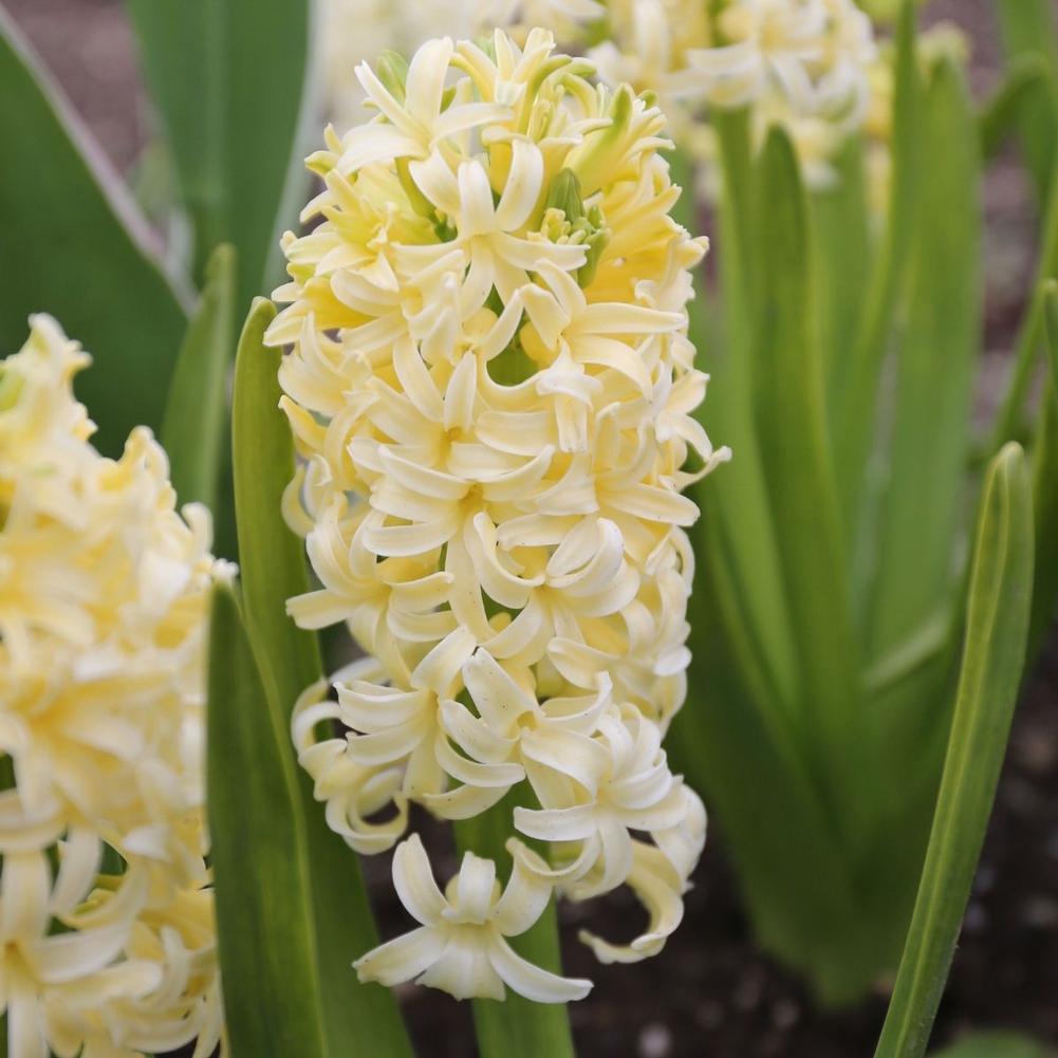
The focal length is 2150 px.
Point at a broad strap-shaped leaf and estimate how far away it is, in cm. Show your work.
Location: (805, 477)
Edge pixels: (768, 138), (848, 832)
Apparent size = √((848 − 768)² + (832 − 138)²) = 699 px
True size ≈ 14.3 cm
Depth = focal length × true size ÷ apparent size = 2150 × 14.3 ÷ 699 = 44.0 cm
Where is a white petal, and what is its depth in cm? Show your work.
Location: (535, 978)
Edge pixels: (488, 957), (583, 998)
Apparent size = √((583 − 488)² + (998 − 957)²) = 103 px
True size ≈ 1.5 cm
Depth = focal length × true size ÷ apparent size = 2150 × 1.5 ÷ 103 = 31.3 cm
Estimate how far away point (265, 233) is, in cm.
55.2
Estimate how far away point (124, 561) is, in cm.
27.7
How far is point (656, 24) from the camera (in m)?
0.42
